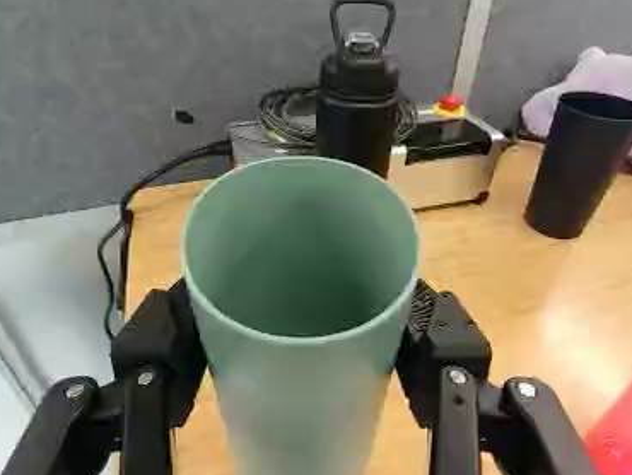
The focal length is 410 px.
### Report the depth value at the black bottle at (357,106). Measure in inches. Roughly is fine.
14 inches

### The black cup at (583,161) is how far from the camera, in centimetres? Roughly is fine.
46 centimetres

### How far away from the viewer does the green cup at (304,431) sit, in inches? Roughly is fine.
5 inches

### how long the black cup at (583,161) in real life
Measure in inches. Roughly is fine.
7 inches

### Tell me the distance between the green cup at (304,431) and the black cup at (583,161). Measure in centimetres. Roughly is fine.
47 centimetres

